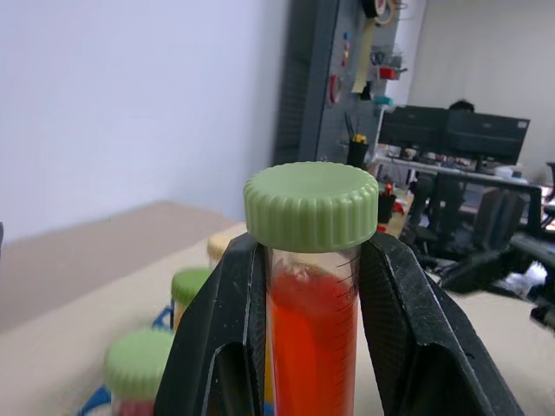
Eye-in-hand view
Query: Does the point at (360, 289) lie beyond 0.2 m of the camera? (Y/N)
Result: N.
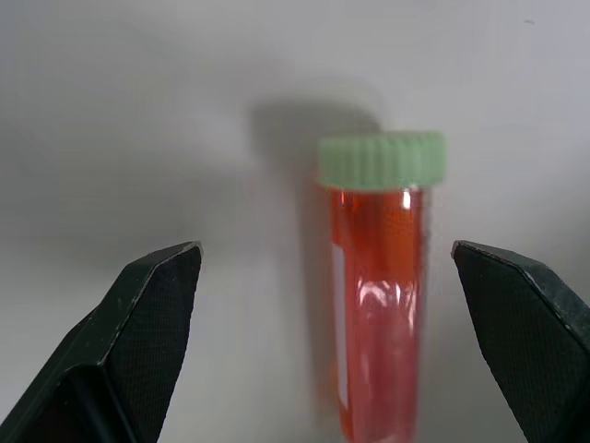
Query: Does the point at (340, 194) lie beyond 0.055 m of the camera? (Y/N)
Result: Y.
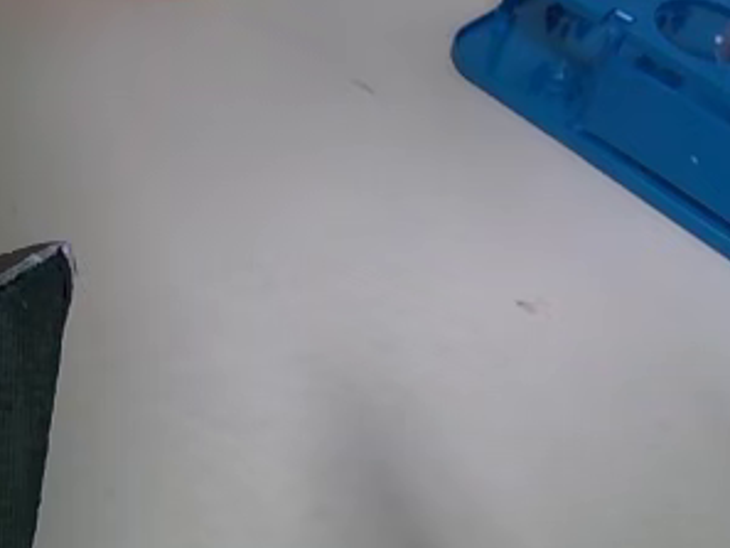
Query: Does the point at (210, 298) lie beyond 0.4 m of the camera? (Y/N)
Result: N.
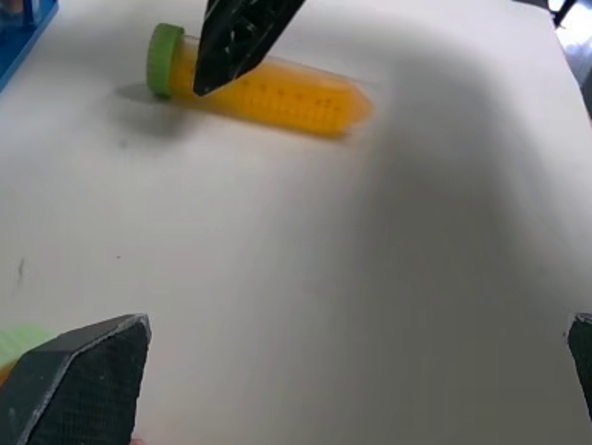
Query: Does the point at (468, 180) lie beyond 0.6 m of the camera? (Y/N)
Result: N.
